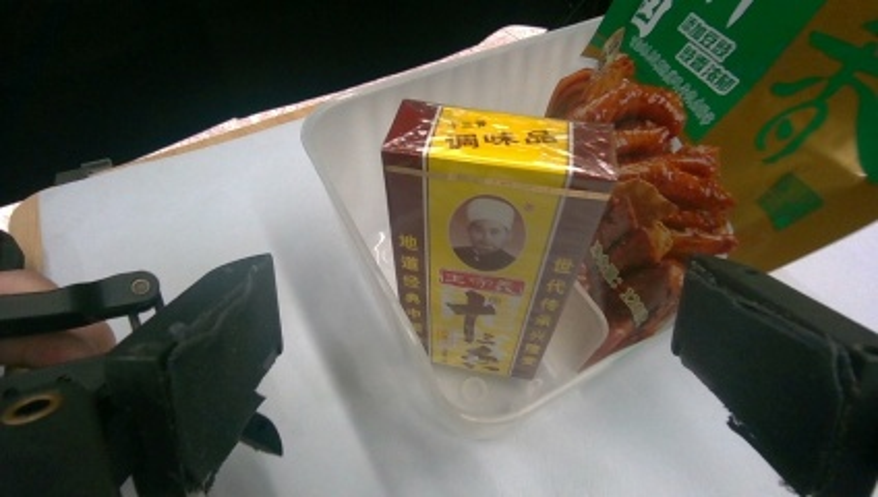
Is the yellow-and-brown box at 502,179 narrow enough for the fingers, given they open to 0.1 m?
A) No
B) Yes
B

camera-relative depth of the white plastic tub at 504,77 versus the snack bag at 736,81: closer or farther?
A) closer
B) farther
B

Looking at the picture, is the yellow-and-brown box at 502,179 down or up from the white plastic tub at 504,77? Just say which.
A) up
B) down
B

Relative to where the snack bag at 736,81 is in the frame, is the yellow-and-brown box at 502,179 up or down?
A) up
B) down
B

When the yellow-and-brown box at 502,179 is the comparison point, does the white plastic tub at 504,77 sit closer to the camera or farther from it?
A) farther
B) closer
A

